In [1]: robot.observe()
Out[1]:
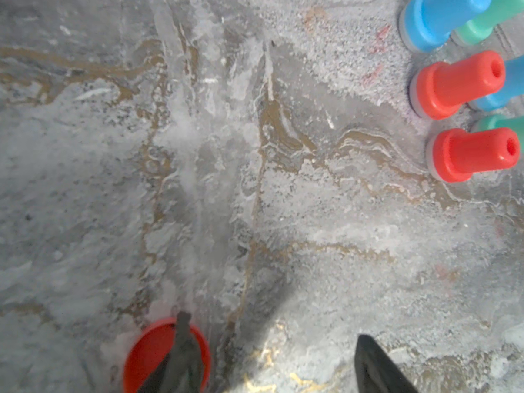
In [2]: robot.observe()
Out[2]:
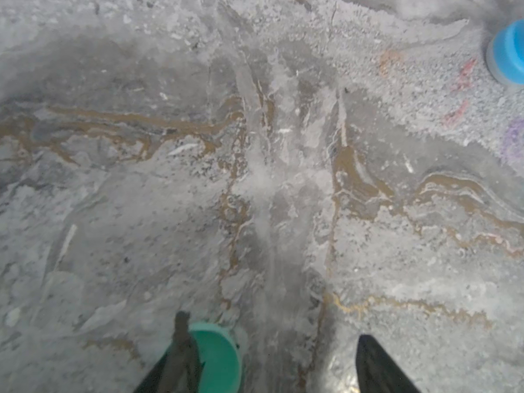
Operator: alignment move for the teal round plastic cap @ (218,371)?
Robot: left by 1.8 cm and down by 0.1 cm
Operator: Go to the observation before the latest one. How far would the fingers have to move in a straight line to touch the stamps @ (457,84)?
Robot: 13.1 cm
